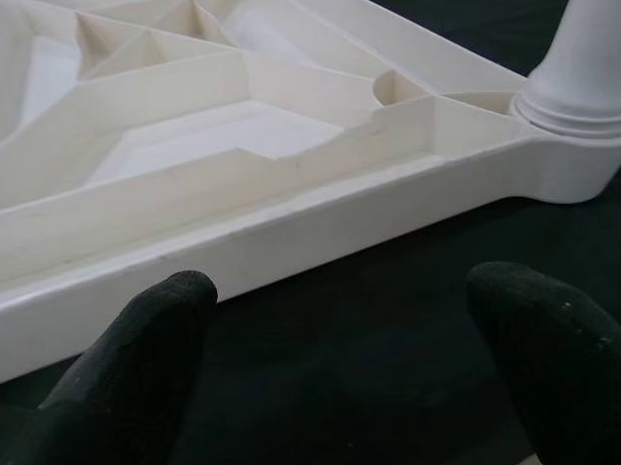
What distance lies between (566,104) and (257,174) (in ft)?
0.46

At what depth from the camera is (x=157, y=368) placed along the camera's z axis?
71 mm

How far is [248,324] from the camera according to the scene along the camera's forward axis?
0.16m

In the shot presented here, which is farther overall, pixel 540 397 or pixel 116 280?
pixel 116 280

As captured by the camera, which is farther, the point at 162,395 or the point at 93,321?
the point at 93,321

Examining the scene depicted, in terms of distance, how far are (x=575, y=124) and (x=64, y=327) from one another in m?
0.22

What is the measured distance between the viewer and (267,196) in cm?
19.7

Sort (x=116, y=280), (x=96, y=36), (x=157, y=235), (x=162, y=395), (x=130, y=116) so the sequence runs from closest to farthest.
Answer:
(x=162, y=395), (x=116, y=280), (x=157, y=235), (x=130, y=116), (x=96, y=36)

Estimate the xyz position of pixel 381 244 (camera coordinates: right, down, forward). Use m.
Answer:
(0.034, 0.006, 0.190)

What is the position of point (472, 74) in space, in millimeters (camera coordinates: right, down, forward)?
(97, -94, 238)

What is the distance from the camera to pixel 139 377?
0.213ft

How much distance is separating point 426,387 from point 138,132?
0.22 metres

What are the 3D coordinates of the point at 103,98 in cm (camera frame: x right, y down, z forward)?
(-12.6, -8.2, 24.5)

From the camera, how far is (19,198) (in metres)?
0.19

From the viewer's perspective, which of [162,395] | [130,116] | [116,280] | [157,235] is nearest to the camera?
[162,395]

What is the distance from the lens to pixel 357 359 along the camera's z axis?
0.15 meters

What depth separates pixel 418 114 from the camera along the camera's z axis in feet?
0.68

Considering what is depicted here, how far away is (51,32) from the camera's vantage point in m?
0.37

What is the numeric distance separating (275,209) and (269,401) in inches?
3.42

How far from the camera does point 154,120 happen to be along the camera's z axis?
26.2 cm

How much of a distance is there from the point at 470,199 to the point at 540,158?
35 mm

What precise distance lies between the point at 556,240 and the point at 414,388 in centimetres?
10.8

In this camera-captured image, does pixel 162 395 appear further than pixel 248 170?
No
